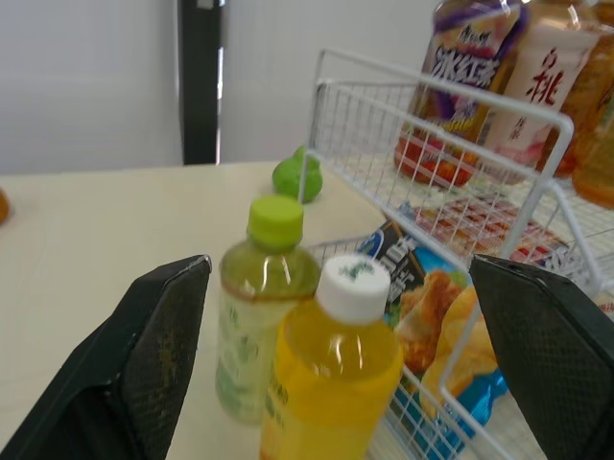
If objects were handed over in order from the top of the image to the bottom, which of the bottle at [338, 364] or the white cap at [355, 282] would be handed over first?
the white cap
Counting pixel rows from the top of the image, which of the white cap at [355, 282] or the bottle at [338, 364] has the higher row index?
the bottle
